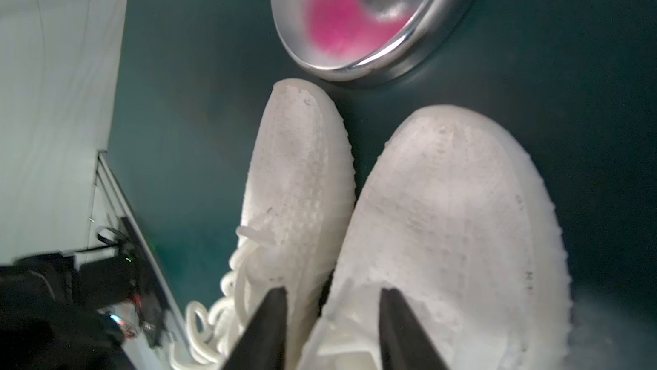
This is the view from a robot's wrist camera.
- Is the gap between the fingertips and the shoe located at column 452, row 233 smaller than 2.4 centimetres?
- No
